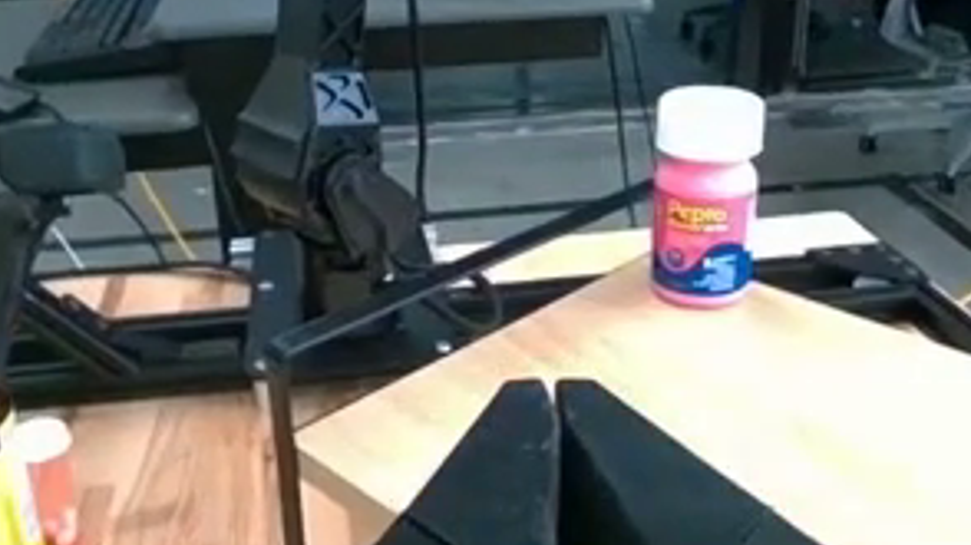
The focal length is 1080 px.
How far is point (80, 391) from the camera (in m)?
0.64
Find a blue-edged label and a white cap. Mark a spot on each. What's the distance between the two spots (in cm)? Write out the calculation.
Blue-edged label: pixel (711, 275), depth ≈ 40.5 cm
White cap: pixel (711, 117), depth ≈ 39.3 cm
Offset in the image plane ≈ 5.8 cm
Depth offset = 40.5 - 39.3 = 1.2 cm
Total distance = √(offset in the image plane² + depth offset²) = √(5.8² + 1.2²) = 5.9 cm
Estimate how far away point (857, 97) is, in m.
3.40
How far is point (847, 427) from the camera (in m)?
0.33
